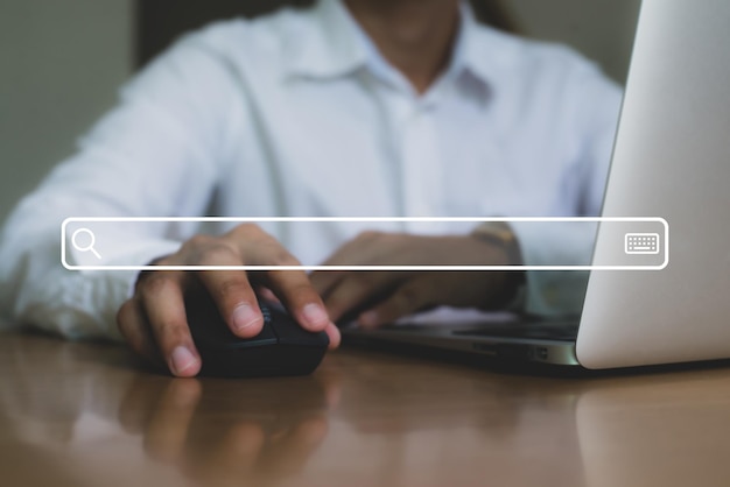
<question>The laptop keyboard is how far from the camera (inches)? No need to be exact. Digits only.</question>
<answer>28</answer>
